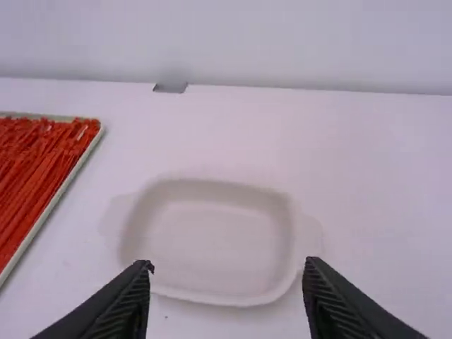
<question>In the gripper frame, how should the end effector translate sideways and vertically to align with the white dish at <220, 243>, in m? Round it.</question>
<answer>0.01m to the left / 0.14m down</answer>
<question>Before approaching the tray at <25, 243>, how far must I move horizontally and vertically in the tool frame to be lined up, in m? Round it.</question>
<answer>0.24m to the left / 0.15m down</answer>
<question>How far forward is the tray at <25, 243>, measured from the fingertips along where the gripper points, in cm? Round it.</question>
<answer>19cm</answer>
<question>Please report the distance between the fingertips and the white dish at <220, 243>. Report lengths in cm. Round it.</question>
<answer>23cm</answer>
